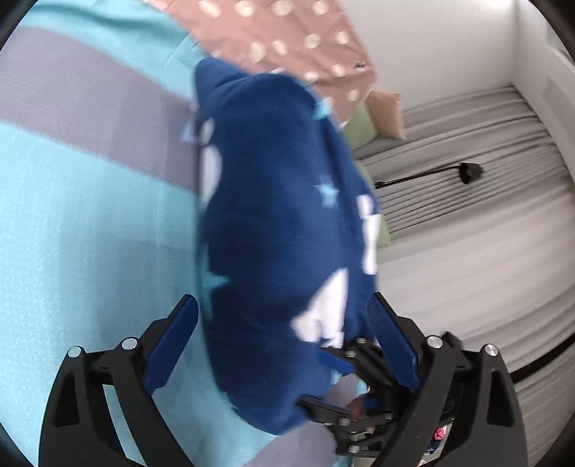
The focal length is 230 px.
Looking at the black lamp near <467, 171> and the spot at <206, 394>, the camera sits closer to the spot at <206, 394>.
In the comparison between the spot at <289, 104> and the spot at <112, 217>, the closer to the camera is the spot at <112, 217>.
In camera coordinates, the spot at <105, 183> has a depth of 114 mm.
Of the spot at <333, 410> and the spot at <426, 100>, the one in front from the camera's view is the spot at <333, 410>.
